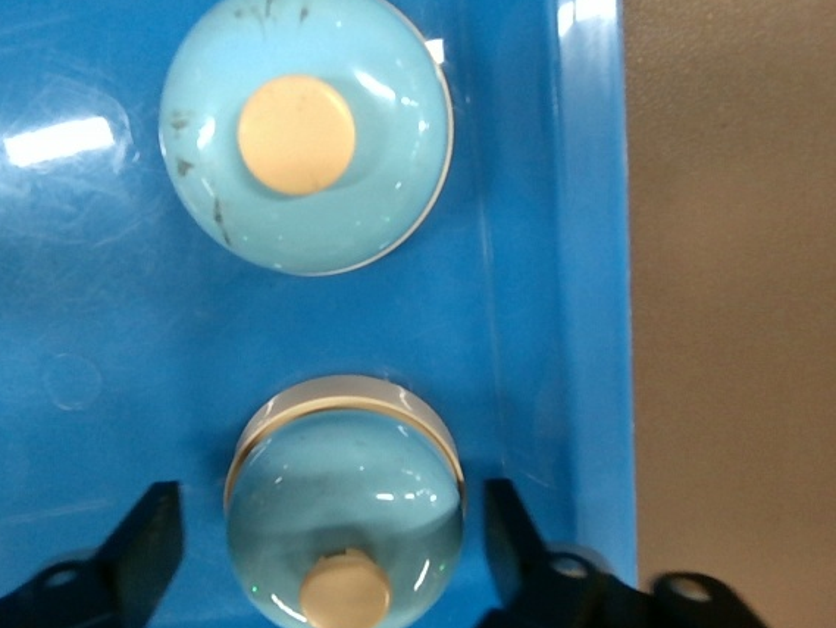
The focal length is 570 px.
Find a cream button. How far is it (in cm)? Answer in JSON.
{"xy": [296, 122], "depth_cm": 9.4}
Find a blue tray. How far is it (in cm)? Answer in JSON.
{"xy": [90, 352], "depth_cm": 15.0}
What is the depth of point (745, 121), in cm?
14.0
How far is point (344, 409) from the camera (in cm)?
13.8
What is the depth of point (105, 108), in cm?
13.4
